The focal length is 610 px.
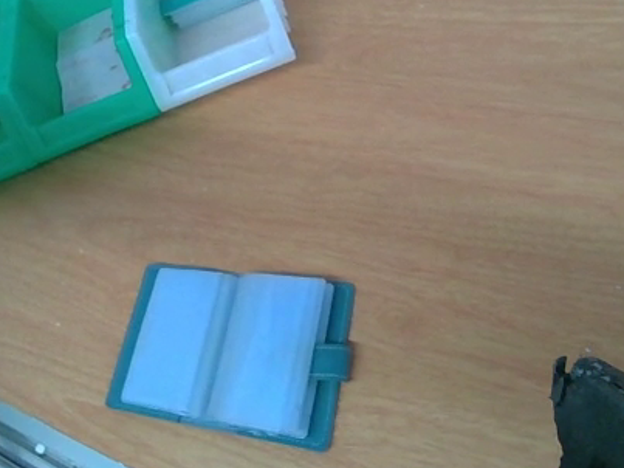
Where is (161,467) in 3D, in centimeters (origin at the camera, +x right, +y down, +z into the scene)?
(-9.5, 14.7, 39.2)

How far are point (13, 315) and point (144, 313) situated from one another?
130 millimetres

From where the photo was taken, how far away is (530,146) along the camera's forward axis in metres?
0.41

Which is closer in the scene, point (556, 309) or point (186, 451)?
point (556, 309)

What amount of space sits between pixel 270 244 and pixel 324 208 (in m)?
0.05

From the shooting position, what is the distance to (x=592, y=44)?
1.396 ft

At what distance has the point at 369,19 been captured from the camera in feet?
1.63

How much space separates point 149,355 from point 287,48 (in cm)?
24.9

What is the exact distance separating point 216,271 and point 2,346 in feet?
0.62

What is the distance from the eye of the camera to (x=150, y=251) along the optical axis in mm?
464

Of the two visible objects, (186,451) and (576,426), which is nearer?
(576,426)

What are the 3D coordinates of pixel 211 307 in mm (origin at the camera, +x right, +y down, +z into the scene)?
(-68, 49, 413)

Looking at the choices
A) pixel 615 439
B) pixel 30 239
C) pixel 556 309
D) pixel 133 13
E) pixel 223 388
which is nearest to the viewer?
pixel 615 439

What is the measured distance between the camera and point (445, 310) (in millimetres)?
380

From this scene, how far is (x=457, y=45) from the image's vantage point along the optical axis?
0.46m

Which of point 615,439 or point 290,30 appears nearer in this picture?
point 615,439

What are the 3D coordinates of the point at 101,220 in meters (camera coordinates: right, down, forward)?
(-0.174, -0.011, 0.493)

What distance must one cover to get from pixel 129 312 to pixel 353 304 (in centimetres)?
16.9

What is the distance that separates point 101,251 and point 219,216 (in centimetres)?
10.3

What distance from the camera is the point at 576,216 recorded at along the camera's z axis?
14.96 inches

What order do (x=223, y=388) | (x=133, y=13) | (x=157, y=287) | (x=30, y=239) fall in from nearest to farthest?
1. (x=223, y=388)
2. (x=157, y=287)
3. (x=133, y=13)
4. (x=30, y=239)

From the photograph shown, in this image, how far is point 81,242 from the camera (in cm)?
48.9

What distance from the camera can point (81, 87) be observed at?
0.55m
